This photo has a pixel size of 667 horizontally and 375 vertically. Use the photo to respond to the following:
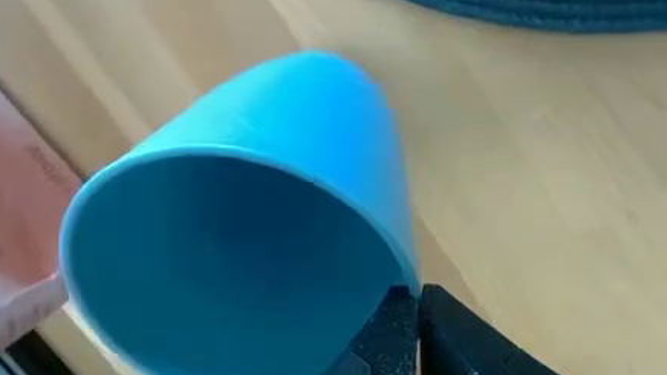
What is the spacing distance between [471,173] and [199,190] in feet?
0.322

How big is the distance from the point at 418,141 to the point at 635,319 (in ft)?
0.355

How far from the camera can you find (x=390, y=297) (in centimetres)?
9.6

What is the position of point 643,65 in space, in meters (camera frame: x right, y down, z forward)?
(0.100, -0.039, 0.154)

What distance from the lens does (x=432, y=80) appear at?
0.179 m

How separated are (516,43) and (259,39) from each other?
95 millimetres

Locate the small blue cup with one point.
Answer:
(240,228)

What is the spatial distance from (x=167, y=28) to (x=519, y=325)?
0.188 meters

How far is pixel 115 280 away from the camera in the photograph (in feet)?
0.385

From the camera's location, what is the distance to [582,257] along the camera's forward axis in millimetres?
179

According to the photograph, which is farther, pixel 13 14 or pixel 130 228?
pixel 13 14

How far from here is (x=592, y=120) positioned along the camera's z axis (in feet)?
0.539

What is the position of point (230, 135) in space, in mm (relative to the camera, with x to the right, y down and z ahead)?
(-19, -9, 92)

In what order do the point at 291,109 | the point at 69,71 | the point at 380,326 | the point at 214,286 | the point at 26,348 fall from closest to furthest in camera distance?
1. the point at 380,326
2. the point at 291,109
3. the point at 214,286
4. the point at 69,71
5. the point at 26,348

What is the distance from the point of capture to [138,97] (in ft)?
0.733

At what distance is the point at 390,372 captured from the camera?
6.5 cm

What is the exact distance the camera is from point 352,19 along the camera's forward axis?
0.597ft

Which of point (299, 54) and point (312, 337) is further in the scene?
point (299, 54)
